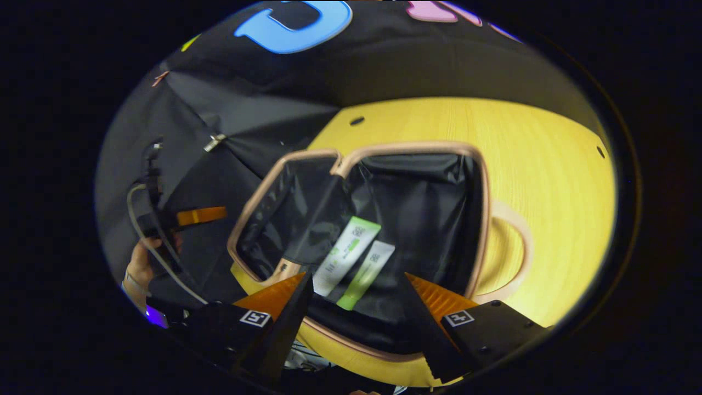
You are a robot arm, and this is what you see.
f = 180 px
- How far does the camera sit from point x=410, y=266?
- 23.5 cm.
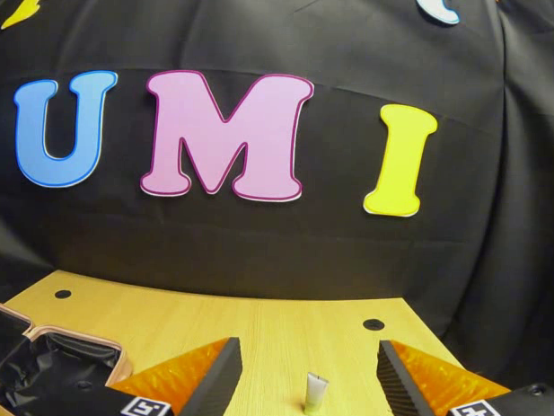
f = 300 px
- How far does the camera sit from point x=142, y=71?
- 55.0 cm.
